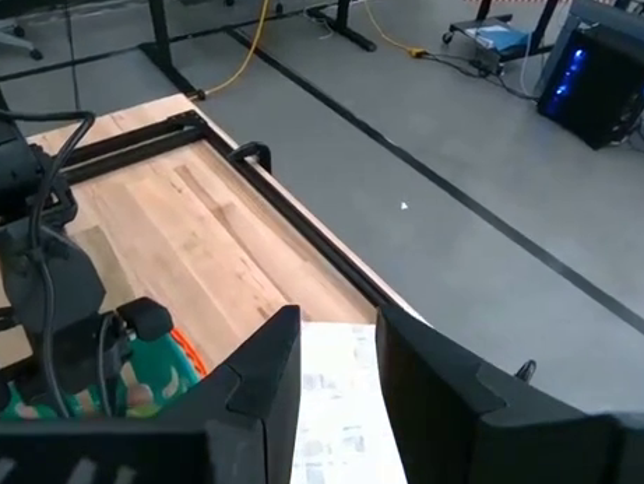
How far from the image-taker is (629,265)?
2159mm

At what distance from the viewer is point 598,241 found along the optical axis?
2256 millimetres

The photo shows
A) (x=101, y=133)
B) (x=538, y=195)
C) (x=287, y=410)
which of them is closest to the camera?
(x=287, y=410)

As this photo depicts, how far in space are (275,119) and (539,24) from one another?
2.206 m

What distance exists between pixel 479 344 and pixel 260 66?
2.435 meters

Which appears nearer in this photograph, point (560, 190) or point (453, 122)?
point (560, 190)

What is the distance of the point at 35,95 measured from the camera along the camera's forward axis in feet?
8.745

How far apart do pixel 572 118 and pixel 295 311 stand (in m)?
3.328

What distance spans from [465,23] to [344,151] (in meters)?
1.892

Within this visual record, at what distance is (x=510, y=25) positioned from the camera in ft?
12.347

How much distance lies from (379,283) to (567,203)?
2.139m

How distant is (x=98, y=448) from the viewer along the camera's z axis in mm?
35

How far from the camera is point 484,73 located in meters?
3.382

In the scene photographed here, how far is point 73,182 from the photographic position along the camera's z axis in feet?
2.603

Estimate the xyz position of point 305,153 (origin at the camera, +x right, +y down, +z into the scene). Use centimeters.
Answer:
(-9.7, -49.5, 254.5)

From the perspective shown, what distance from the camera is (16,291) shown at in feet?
1.111

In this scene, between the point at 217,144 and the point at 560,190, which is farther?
the point at 560,190

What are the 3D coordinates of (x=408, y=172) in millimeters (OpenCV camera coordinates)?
(466, -375, 2498)

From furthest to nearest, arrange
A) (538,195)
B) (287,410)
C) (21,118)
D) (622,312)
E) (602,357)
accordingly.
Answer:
(538,195) → (622,312) → (602,357) → (21,118) → (287,410)

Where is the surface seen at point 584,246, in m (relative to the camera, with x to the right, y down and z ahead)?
(1.247, 0.024, 2.215)

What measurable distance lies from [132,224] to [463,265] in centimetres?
162.4

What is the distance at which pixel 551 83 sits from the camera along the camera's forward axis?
2987mm

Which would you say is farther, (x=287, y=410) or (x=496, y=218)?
(x=496, y=218)
